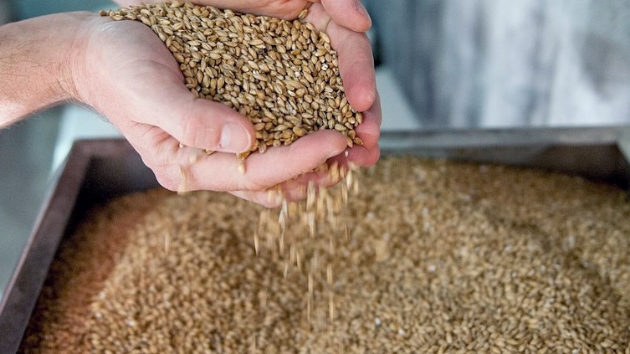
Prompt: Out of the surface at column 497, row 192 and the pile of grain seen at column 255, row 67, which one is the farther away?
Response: The surface at column 497, row 192.

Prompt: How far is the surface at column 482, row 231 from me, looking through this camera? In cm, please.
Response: Around 56.3 cm.

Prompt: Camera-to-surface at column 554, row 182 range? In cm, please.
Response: Around 61.5 cm.

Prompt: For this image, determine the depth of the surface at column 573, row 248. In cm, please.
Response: Around 55.2 cm.

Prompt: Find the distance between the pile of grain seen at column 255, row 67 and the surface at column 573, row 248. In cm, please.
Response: Around 22.5 cm.

